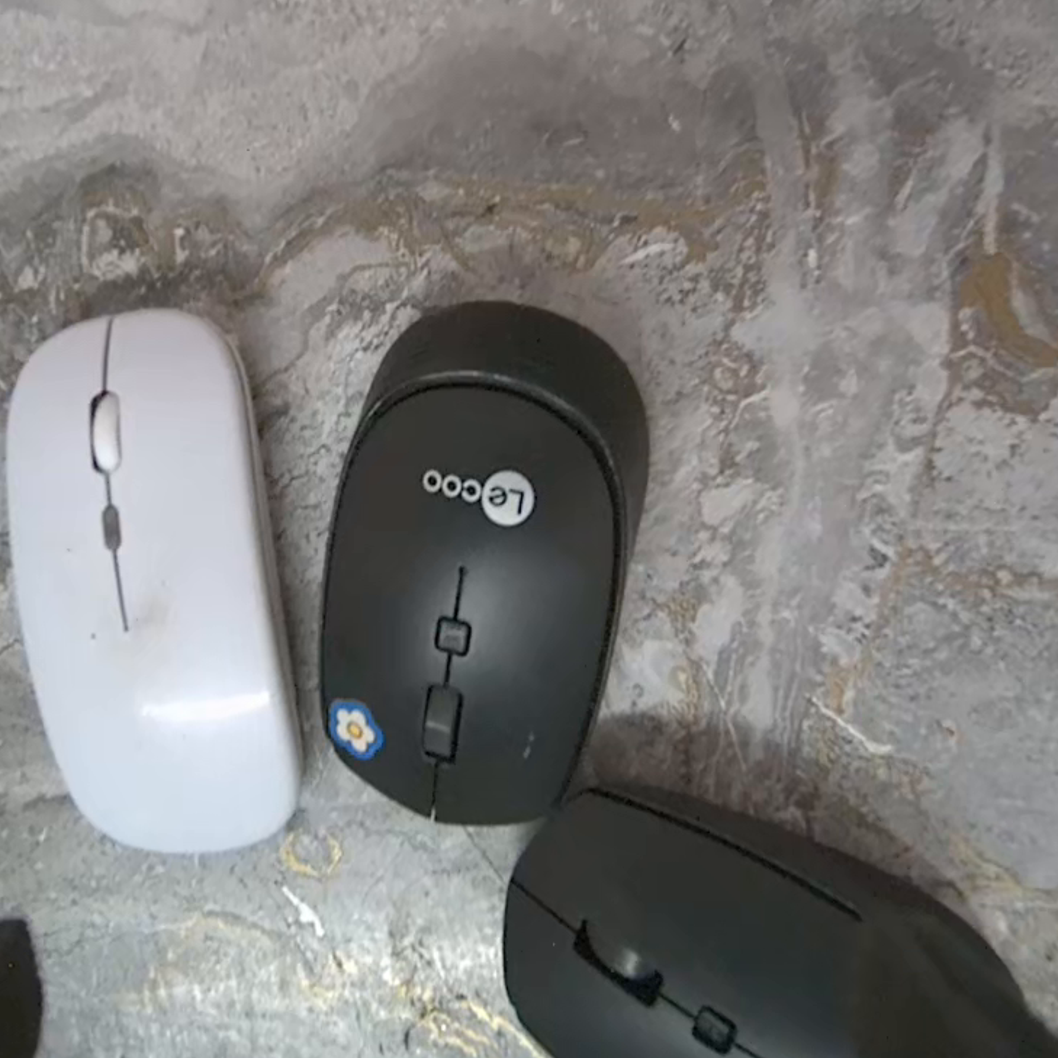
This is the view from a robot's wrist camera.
Left or right: in which direction does the white mouse at pixel (145,585) need to move to be horizontally centred, with the camera kept still?
A: right B: left
=> A
Is the width of the white mouse at pixel (145,585) larger than 7.9 centimeters?
A: No B: Yes
=> A
Judging by the photo, is the flower sticker at pixel (359,730) more to the left or more to the right than the white mouse at pixel (145,585)?
A: left B: right
=> B
